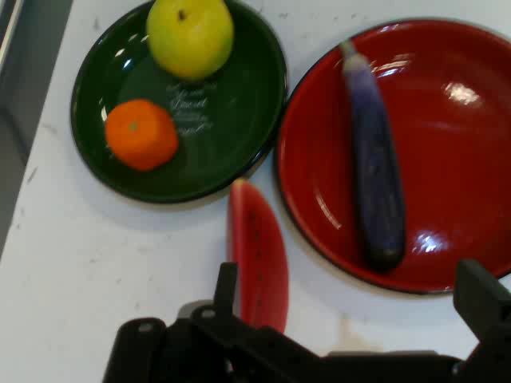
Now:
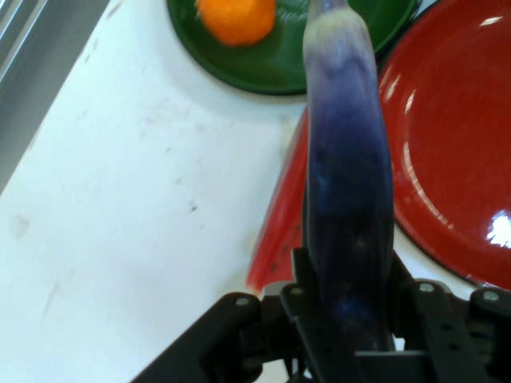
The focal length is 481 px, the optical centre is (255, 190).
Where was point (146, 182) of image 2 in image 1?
[106, 317]
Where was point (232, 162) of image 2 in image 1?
[181, 269]
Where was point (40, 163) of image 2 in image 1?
out of view
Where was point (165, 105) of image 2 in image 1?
[103, 241]
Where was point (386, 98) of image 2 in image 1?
[290, 169]
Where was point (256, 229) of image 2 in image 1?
hidden
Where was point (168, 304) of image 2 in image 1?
out of view
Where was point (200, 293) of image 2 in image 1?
out of view
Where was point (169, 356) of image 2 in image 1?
on the gripper
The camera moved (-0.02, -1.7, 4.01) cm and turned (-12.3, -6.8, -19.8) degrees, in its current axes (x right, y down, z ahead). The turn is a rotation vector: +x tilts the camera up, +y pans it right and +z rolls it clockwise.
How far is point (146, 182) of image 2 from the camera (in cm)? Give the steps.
Same point in image 1: (106, 317)
Lens distortion: small
Without the rotation = (106, 317) rotated by (12.3, 6.8, 19.8) degrees = (153, 166)
Parallax in y = 166 − 182 = -16 px
Pixels from centre = 166 − 190 = -24 px
Depth = (focal length × move down − pixels from centre × move ahead) / parallax = (481 × (-1.7) − (-24) × 4.01) / (-16) = (-817.7 − (-96.24)) / (-16) = -721.46 / (-16) = 45.1 cm
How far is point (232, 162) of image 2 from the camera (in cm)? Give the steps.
Same point in image 1: (181, 269)
Lens distortion: small
Without the rotation = (181, 269) rotated by (12.3, 6.8, 19.8) degrees = (234, 147)
Parallax in y = 147 − 162 = -15 px
Pixels from centre = 147 − 190 = -43 px
Depth = (focal length × move down − pixels from centre × move ahead) / parallax = (481 × (-1.7) − (-43) × 4.01) / (-15) = (-817.7 − (-172.43)) / (-15) = -645.27 / (-15) = 43.0 cm
